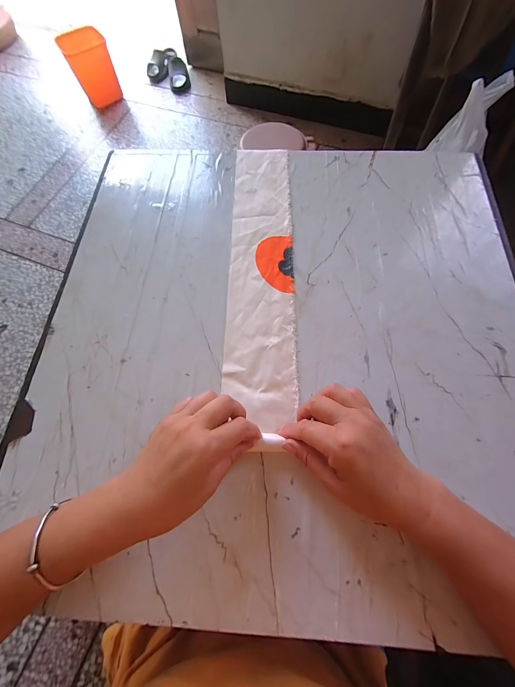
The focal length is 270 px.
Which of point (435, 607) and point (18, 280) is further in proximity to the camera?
point (18, 280)

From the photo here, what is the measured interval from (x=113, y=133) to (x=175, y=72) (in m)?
0.564

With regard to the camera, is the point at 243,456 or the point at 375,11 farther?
the point at 375,11

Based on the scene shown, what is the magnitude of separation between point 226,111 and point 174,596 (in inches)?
77.57

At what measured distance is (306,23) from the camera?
117.5 cm

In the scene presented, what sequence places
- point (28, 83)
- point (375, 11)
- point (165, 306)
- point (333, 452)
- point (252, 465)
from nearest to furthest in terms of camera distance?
point (333, 452) < point (252, 465) < point (165, 306) < point (375, 11) < point (28, 83)

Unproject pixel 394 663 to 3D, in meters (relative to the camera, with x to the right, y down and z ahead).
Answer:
(0.235, 0.549, 0.456)

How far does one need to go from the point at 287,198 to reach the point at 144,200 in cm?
22.2

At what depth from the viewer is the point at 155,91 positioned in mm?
1614

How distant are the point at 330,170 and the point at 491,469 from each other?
0.451m

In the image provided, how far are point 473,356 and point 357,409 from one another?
0.178 metres

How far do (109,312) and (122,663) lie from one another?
0.428 meters

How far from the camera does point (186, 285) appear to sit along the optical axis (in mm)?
358

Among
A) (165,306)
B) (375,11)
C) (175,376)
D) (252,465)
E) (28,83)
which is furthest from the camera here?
(28,83)

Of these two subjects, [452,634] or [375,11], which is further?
[375,11]

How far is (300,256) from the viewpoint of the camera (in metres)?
0.368

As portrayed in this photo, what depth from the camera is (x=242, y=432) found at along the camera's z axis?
0.775ft

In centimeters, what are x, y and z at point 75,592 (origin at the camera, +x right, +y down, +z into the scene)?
(-16.9, 23.2, 24.8)

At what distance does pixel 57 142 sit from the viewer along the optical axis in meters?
1.468

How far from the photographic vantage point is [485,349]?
0.314m

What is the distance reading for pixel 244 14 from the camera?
1.214 meters

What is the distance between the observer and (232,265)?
14.47 inches

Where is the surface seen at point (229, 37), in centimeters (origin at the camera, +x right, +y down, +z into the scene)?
(-13.5, -149.0, 129.6)
